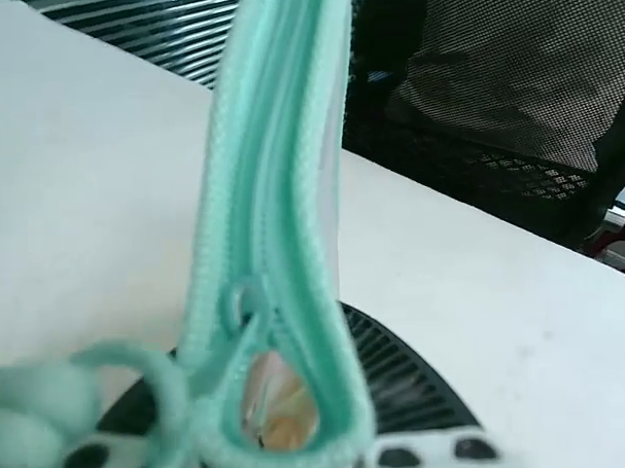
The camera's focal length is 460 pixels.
Pixel (23, 147) is how far from the camera?
15.9 in.
Depth to pixel (573, 364), please.
13.2 in.
i need the depth for pixel (25, 137)
16.4 in.
checking depth order, pixel (146, 256) or pixel (79, 338) nearer the camera?
Pixel (79, 338).
Find the depth of pixel (95, 264).
12.8 in.
